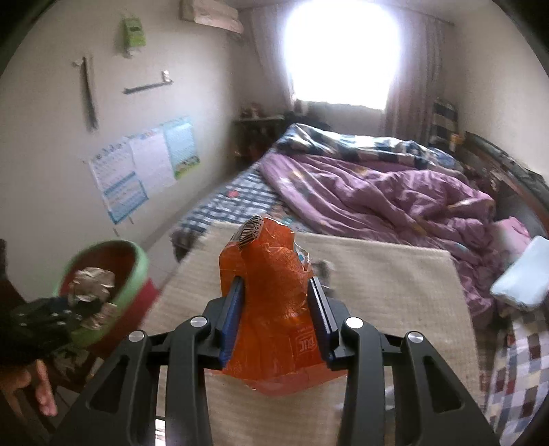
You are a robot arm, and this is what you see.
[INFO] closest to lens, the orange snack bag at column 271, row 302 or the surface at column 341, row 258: orange snack bag at column 271, row 302
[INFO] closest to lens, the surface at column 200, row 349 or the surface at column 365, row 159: surface at column 200, row 349
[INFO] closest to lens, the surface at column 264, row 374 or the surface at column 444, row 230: surface at column 264, row 374
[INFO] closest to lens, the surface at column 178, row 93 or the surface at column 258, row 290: surface at column 258, row 290
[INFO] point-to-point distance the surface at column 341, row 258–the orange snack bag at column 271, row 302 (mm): 278
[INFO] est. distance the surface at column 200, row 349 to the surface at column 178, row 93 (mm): 2177
